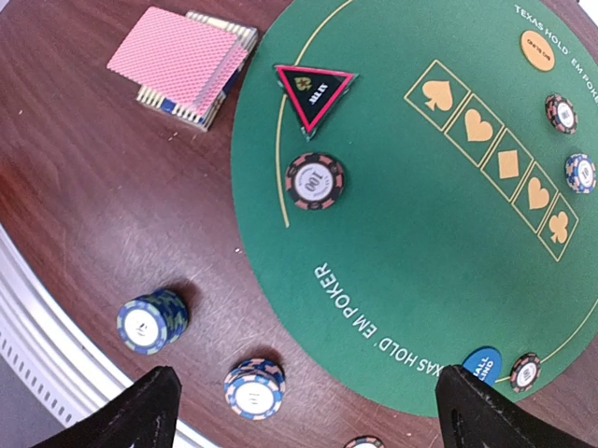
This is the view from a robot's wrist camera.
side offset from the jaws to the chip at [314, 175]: Right 5 millimeters.
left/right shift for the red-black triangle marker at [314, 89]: Right 6 millimeters.
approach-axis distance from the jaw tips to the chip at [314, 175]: 155 millimeters.
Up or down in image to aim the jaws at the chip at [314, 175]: Up.
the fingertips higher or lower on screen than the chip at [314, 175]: Lower.
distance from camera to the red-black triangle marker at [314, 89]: 227 millimeters.
